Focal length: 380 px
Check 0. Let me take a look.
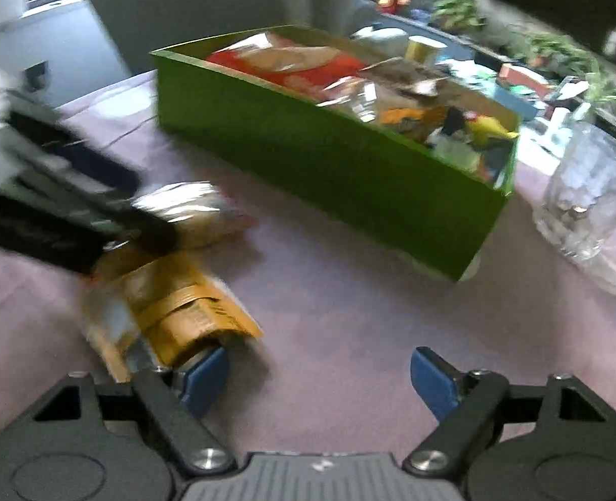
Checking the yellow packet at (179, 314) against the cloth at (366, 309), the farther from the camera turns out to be the cloth.
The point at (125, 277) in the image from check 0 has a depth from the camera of 0.151 m.
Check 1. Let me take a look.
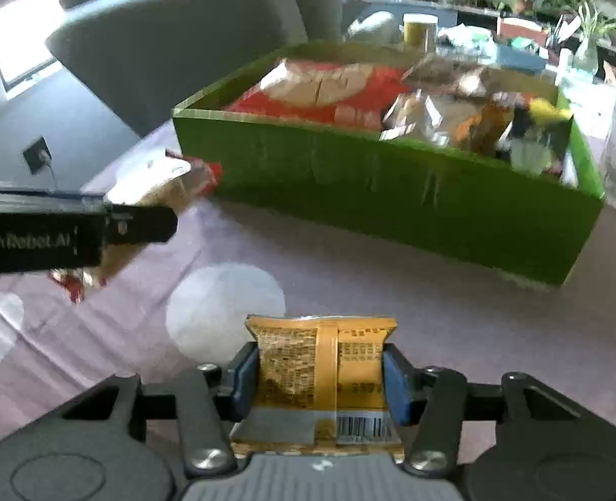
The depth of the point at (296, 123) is 0.202 m.
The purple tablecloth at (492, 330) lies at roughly 0.175 m from the camera.
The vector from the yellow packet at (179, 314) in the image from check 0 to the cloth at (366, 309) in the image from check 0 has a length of 0.096 m.
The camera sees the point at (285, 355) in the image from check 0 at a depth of 0.165 m.
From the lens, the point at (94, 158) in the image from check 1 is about 1.083 m away.
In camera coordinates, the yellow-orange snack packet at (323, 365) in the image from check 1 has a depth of 0.119 m.
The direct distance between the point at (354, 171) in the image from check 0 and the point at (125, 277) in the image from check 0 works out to 0.138 m.
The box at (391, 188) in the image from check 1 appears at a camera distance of 0.202 m.
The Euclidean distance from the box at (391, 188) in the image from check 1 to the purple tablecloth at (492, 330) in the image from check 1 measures 0.094 m.
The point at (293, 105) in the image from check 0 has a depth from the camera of 0.213 m.
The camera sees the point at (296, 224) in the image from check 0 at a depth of 0.231 m.
